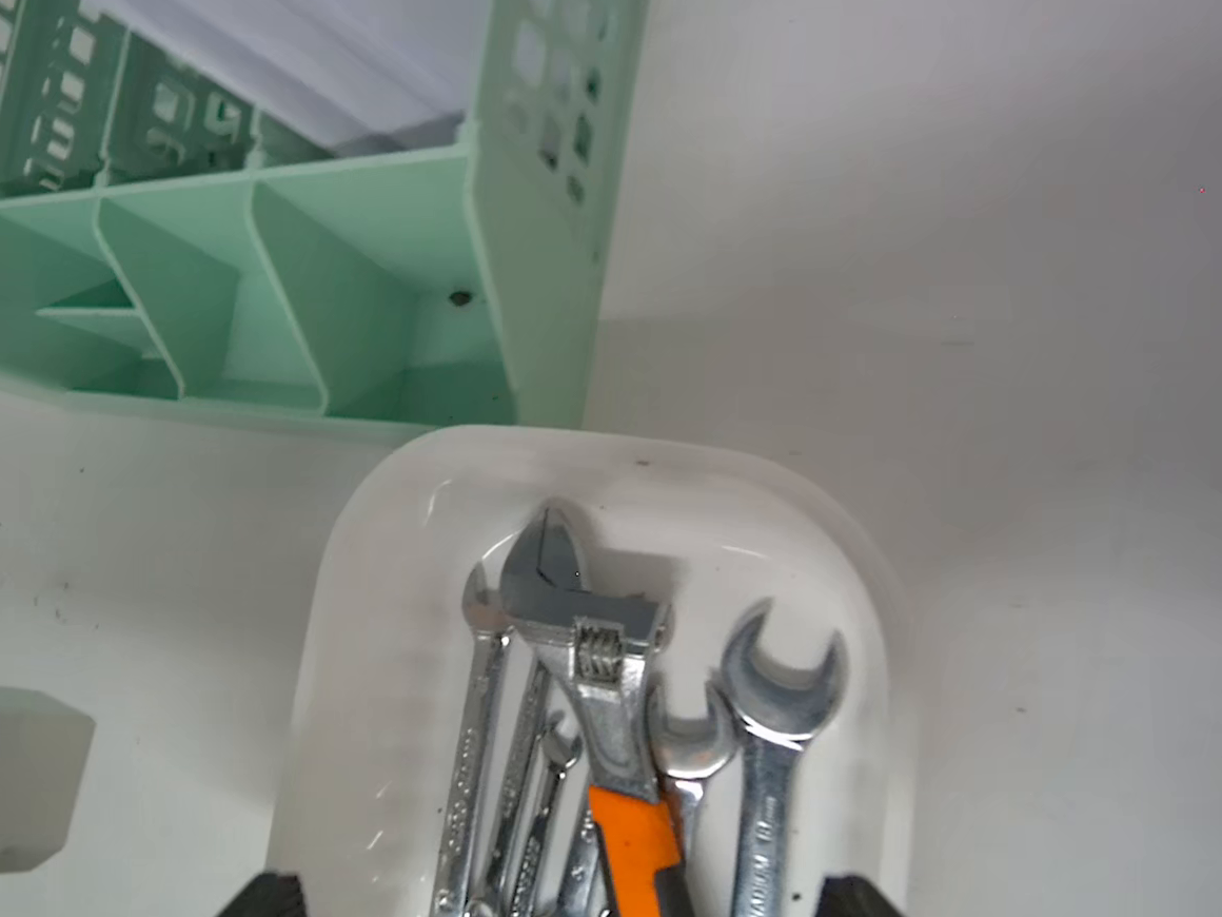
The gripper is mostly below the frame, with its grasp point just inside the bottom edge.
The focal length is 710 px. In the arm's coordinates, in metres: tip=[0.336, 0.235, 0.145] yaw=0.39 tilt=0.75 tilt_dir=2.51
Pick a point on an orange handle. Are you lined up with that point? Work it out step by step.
Orange handle: at (653, 899)
Going straight down, the gripper lands at: (737, 761)
Gap right in the image ≈ -0.024 m
Gap up in the image ≈ -0.037 m
Image right, in the arm's axes = (cos(yaw), sin(yaw)) = (cos(0.39), sin(0.39)) = (0.925, 0.380)
Image up, in the arm's axes = (-sin(yaw), cos(yaw)) = (-0.380, 0.925)
Move = gap right × image right + gap up × image up = -0.024 × (0.925, 0.380) + (-0.037) × (-0.380, 0.925) = (-0.008, -0.043) m
Target = tip + move = (0.336, 0.235) + (-0.008, -0.043) = (0.328, 0.192) m
Distance to move = √((-0.008)² + (-0.043)²) = 0.044 m
Lined up (within 0.02 m)? 0.044 ≥ 0.02, so no
